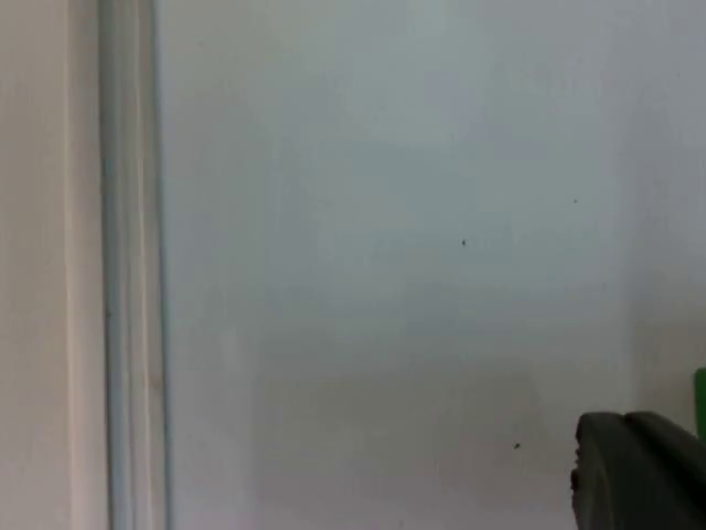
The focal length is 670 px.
1. Checking: how far is the surface at column 105, row 412 from my camera right now (inches)?
Approx. 5.3 inches.
2. distance the surface at column 209, row 61 and the surface at column 360, row 266
Answer in inches.
Approx. 2.2 inches.
3. Work out how far the surface at column 170, row 349 is from the camera's viewpoint. Answer in inches.
Approx. 5.4 inches.
4. I'd like to know the distance between the surface at column 45, row 282 and the surface at column 170, row 349. Answer in inches.
Approx. 1.1 inches.
5. If I'm looking through this camera, how far away is the surface at column 209, row 61 (inches)?
Approx. 5.8 inches.
6. Find the distance between the surface at column 360, row 266 and the camera. Answer in inches.
Approx. 5.8 inches.
7. How far would I have to move to get from the surface at column 562, row 455 to the surface at column 105, row 412 in a straight line (inches)?
Approx. 3.8 inches.
8. What distance separates the surface at column 45, row 282 from the camera (inches)?
Approx. 5.3 inches.
